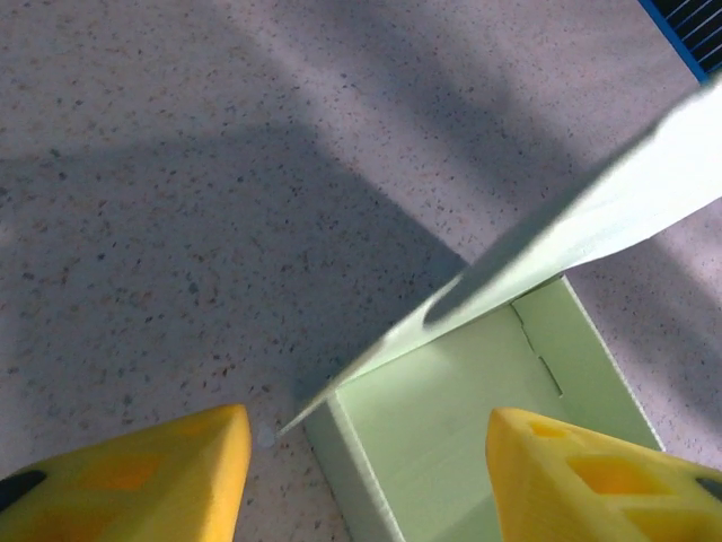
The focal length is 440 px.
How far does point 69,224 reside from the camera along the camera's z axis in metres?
0.18

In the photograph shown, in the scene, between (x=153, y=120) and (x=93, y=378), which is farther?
(x=153, y=120)

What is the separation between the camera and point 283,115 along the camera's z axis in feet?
0.82

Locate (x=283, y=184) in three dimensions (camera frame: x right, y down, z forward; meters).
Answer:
(-0.041, -0.045, 0.233)

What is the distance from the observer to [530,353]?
0.26 metres

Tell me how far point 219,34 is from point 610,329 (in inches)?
12.28

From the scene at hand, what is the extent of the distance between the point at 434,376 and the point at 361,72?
7.87 inches

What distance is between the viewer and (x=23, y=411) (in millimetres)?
153

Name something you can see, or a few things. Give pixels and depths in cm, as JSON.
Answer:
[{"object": "box", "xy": [451, 418], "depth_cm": 22.2}]

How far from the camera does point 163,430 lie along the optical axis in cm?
7.8

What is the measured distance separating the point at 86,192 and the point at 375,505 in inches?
6.87

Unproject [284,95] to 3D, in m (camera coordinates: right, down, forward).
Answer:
(-0.044, -0.102, 0.256)

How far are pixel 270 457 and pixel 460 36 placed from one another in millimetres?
341

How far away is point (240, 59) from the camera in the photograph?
252 mm

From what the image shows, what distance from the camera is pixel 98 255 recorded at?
0.599 feet

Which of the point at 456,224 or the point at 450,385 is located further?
the point at 456,224

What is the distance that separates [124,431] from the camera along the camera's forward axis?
16.3 cm

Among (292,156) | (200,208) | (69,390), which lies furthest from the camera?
(292,156)
